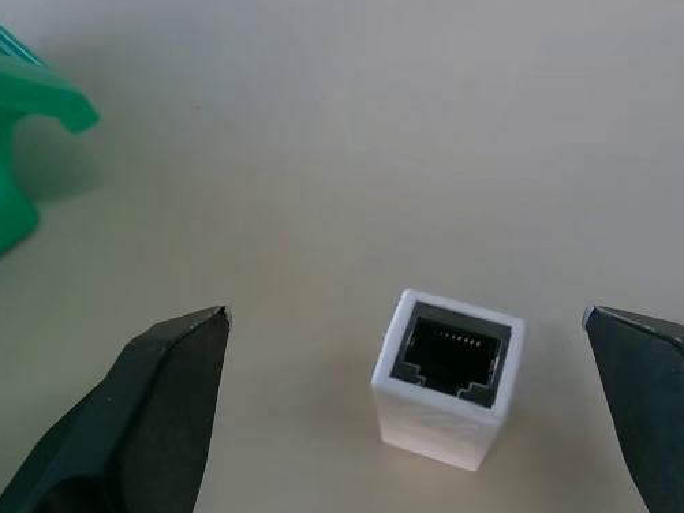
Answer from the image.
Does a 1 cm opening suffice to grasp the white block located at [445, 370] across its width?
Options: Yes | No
No
